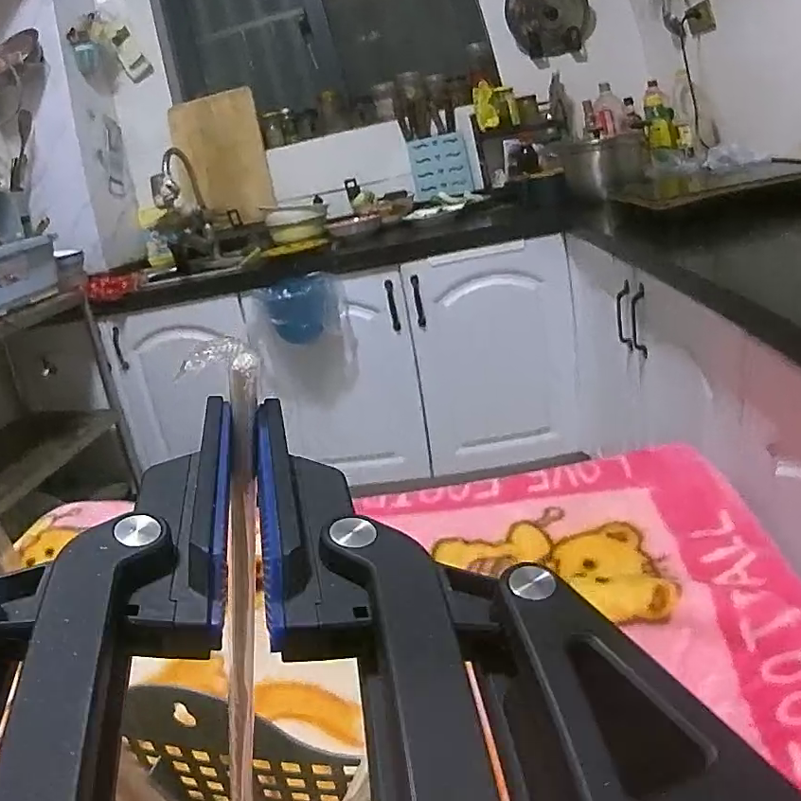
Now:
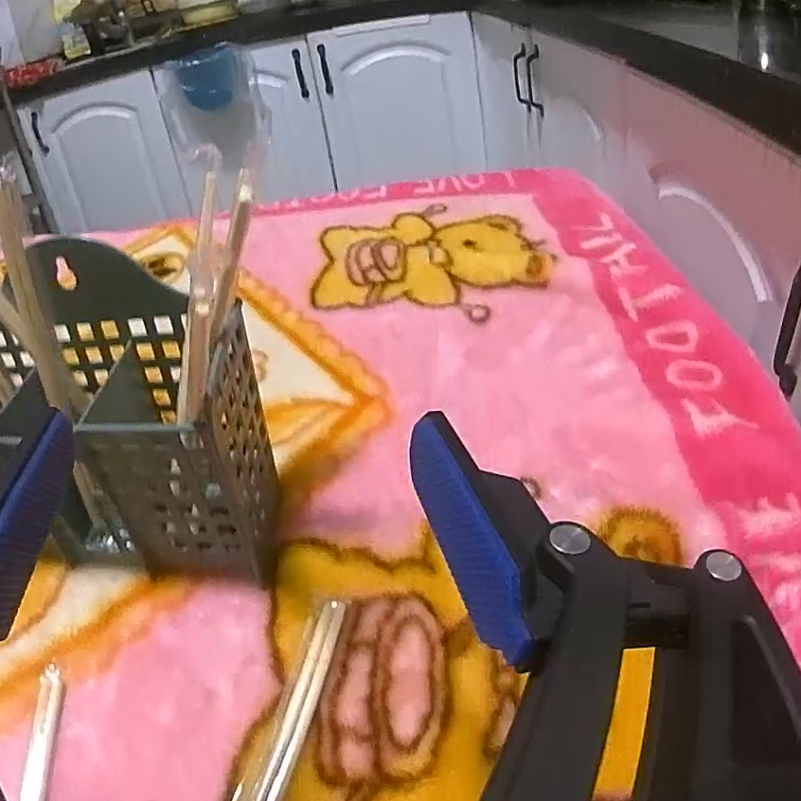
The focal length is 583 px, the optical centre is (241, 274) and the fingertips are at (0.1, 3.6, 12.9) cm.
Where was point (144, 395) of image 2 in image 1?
out of view
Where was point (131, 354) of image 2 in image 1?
[252, 787]
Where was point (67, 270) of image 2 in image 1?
[186, 713]
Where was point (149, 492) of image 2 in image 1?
out of view
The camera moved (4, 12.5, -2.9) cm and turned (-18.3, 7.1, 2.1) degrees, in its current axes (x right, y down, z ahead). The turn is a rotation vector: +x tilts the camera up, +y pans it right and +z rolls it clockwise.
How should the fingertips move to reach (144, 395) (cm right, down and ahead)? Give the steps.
In image 1: out of view, so can't triangulate
Estimated depth ≈ 29.1 cm
Right of the camera ≈ -5.0 cm
Down from the camera ≈ 6.2 cm
Offset = (right, down, depth) − fingertips = (-5.0, 6.2, 29.1) − (0.1, 3.6, 12.9) = (-5.1, 2.6, 16.2) cm
Is that point where the fingertips would close? no
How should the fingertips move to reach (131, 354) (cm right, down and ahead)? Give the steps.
In image 1: (252, 787)
Lens distortion: too large to triangulate
Estimated depth ≈ 28.6 cm
Right of the camera = (x − centre x) × depth / focal length = (131 − 241) × 28.6 / 583 = -5.4 cm
Down from the camera = (y − centre y) × depth / focal length = (354 − 274) × 28.6 / 583 = 3.9 cm
Offset = (right, down, depth) − fingertips = (-5.4, 3.9, 28.6) − (0.1, 3.6, 12.9) = (-5.5, 0.3, 15.7) cm
Is that point where the fingertips would close? no
